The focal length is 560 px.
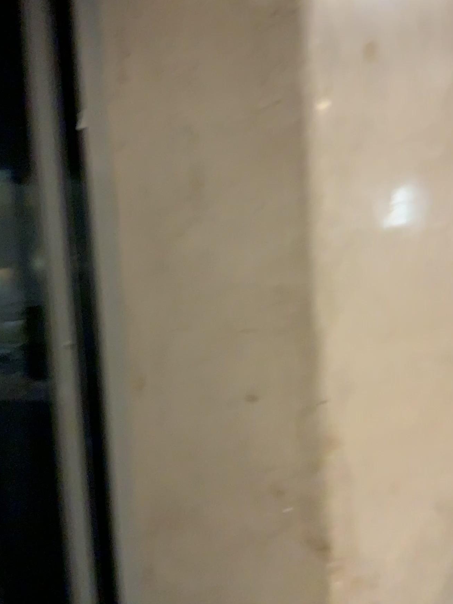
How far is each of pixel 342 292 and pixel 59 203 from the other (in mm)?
817

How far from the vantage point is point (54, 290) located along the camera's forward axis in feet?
5.21

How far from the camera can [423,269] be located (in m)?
1.66

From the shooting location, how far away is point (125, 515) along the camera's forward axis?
1.64m

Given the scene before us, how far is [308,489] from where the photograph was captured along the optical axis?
53.1 inches

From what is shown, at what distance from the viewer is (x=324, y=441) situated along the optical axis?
132 cm

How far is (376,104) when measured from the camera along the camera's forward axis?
1444mm

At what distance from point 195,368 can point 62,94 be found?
0.85 metres

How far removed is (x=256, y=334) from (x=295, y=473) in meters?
0.35

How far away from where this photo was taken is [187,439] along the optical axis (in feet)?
5.01

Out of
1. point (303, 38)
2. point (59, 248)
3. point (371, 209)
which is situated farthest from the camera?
point (59, 248)

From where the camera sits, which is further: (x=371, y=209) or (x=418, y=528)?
(x=418, y=528)

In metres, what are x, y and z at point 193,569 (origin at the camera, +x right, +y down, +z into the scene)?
(-0.09, 0.75, 1.56)

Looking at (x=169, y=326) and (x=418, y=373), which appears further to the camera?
(x=418, y=373)

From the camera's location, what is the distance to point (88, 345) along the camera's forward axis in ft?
5.38

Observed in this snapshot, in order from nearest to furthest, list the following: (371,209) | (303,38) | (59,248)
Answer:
(303,38) → (371,209) → (59,248)

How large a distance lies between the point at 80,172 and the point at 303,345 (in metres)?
0.80

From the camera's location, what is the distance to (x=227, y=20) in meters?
1.34

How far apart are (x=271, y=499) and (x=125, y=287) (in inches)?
27.3

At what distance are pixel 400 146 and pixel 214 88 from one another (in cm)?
54

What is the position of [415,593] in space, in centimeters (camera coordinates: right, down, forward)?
(56, 86, 164)

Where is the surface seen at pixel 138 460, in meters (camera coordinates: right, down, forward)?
(-0.26, 0.46, 1.62)

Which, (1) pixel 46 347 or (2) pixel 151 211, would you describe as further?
(1) pixel 46 347
